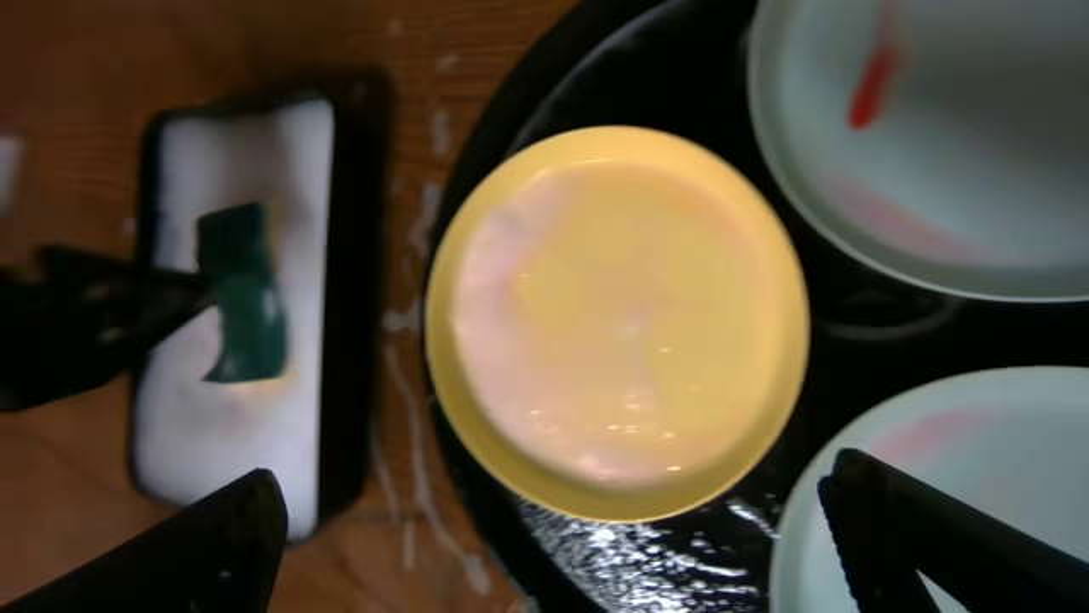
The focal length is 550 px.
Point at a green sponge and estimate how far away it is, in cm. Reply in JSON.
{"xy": [232, 244], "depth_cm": 35.3}
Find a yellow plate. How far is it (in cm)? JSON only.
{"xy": [633, 145], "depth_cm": 25.6}
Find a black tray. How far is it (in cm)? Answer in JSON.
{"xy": [637, 65], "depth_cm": 26.8}
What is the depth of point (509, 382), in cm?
29.4
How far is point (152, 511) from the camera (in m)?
0.440
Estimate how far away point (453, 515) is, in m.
0.320
